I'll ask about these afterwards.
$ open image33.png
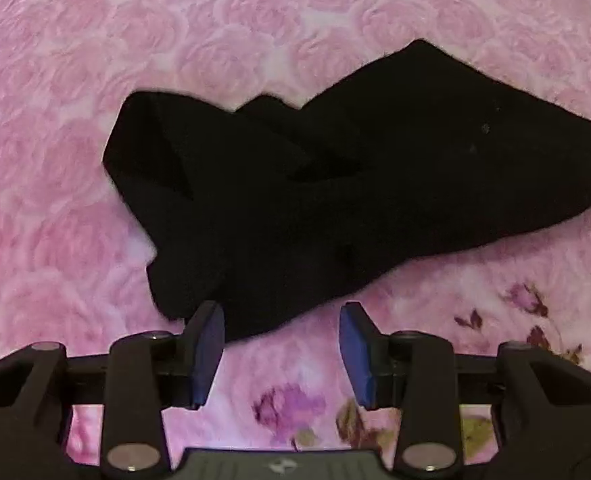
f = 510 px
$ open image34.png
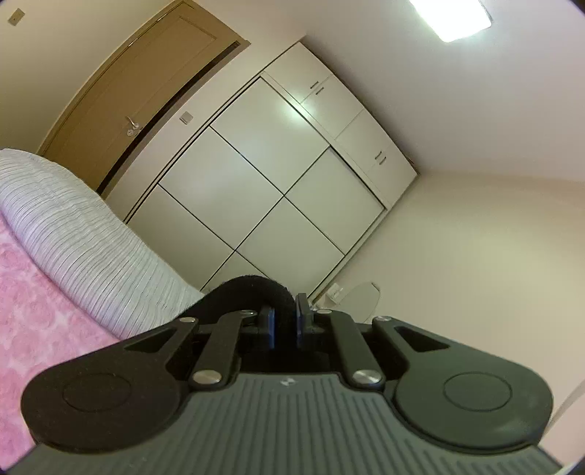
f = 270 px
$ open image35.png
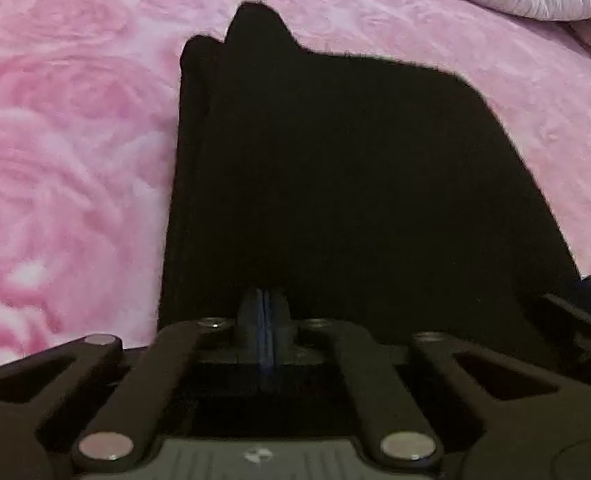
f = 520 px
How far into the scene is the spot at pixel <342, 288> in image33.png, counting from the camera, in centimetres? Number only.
46.8
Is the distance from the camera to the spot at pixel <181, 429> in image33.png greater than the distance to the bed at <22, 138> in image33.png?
No.
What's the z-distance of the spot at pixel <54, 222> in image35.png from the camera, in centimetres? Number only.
19.7
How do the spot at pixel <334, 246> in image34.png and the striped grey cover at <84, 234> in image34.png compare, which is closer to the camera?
striped grey cover at <84, 234> in image34.png
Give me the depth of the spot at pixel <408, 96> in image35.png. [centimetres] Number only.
25.9
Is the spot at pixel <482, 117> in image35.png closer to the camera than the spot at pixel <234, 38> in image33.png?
Yes.
